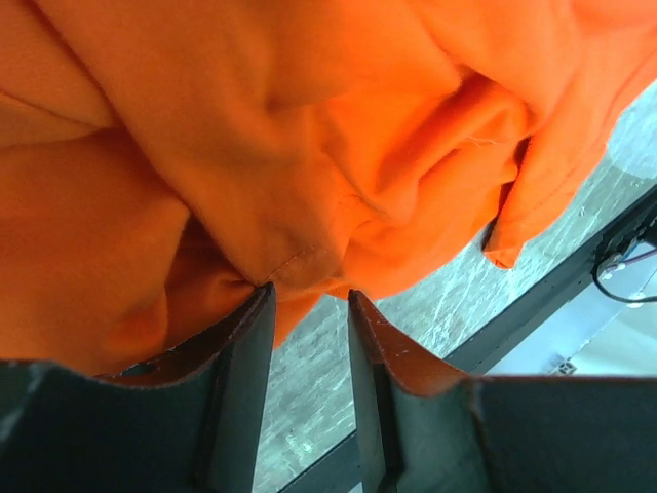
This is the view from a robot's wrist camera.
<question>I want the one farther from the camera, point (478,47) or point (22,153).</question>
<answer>Of point (478,47) and point (22,153), the more distant from the viewpoint is point (478,47).</answer>
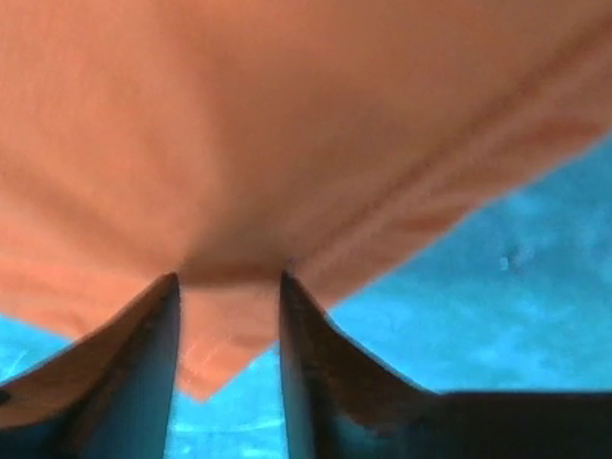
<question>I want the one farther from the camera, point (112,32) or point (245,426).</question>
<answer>Of point (112,32) and point (245,426), the more distant from the viewpoint is point (245,426).</answer>
